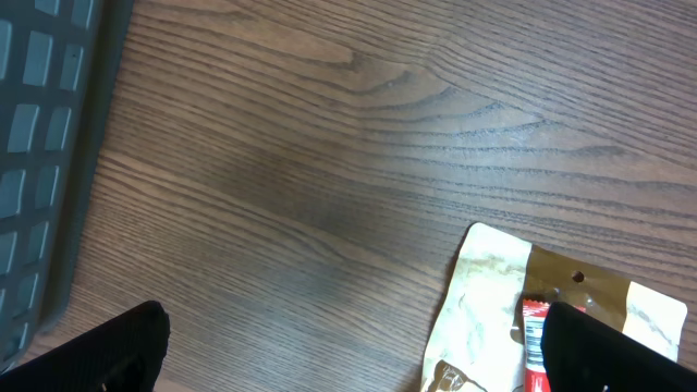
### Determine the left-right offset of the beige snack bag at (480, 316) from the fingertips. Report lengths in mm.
Probably 91 millimetres right.

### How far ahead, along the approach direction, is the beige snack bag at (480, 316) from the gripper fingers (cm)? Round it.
Approximately 11 centimetres.

